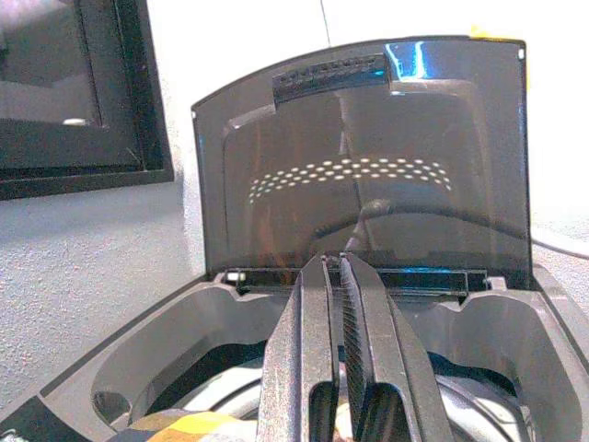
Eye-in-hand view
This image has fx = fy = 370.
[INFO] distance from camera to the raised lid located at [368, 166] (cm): 46.1
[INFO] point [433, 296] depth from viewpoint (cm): 42.4
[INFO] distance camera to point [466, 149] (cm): 41.4
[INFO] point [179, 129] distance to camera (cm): 71.2
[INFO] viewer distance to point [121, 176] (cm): 59.7
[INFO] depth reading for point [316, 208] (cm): 49.9
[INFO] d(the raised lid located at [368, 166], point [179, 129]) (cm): 41.6
